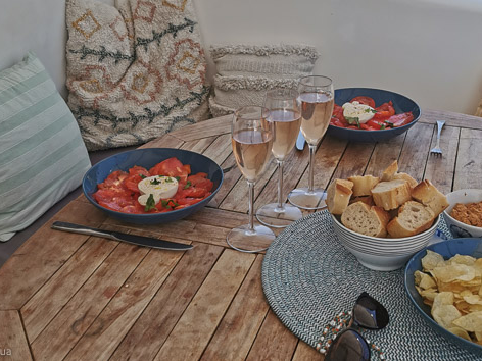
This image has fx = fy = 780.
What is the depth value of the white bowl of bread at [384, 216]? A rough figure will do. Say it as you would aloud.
One hundred ten centimetres

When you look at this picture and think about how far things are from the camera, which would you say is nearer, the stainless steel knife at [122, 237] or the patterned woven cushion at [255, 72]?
The stainless steel knife

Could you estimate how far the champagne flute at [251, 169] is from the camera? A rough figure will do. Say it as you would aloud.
One hundred sixteen centimetres

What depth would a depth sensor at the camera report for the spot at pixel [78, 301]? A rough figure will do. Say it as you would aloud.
One hundred eleven centimetres

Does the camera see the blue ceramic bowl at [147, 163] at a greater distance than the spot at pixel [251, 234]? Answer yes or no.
Yes

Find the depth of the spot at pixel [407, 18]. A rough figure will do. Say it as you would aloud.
Two hundred seventeen centimetres

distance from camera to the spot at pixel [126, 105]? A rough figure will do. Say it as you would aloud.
Two hundred nineteen centimetres

